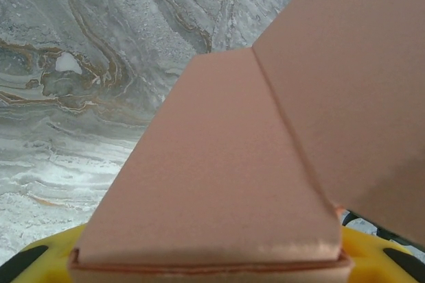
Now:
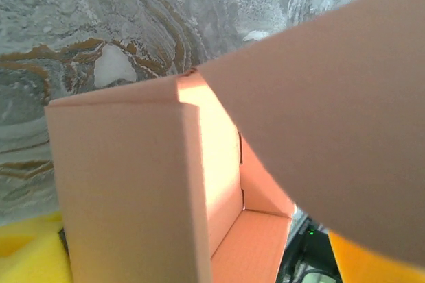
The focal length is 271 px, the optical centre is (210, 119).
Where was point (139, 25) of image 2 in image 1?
[85, 47]
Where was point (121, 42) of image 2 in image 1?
[73, 53]
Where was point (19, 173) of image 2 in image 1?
[7, 99]
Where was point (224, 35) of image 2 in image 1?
[147, 65]
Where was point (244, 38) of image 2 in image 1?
[166, 71]
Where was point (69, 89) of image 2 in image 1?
[40, 67]
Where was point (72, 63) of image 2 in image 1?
[44, 55]
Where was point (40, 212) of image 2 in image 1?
[13, 125]
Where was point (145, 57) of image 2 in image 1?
[88, 64]
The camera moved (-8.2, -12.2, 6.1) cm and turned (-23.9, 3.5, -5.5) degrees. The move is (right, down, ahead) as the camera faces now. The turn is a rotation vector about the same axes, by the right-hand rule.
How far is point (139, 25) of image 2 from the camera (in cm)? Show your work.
Match in image 1: (85, 47)
Lens distortion: small
With the camera's turn undone = (85, 47) rotated by (23.9, -3.5, 5.5) degrees = (45, -123)
Disparity in y = -123 − 25 = -148 px
Pixels from centre = -123 − 119 = -242 px
Depth = (focal length × move down − pixels from centre × move ahead) ÷ disparity = (271 × (-12.2) − (-242) × 6.1) ÷ (-148) = (-3306.2 − (-1476.2)) ÷ (-148) = -1830 ÷ (-148) = 12.4 cm
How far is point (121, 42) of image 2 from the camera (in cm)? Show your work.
Match in image 1: (73, 53)
Lens distortion: small
With the camera's turn undone = (73, 53) rotated by (23.9, -3.5, 5.5) degrees = (30, -115)
Disparity in y = -115 − 42 = -157 px
Pixels from centre = -115 − 119 = -234 px
Depth = (focal length × move down − pixels from centre × move ahead) ÷ disparity = (271 × (-12.2) − (-234) × 6.1) ÷ (-157) = (-3306.2 − (-1427.4)) ÷ (-157) = -1878.8 ÷ (-157) = 12.0 cm
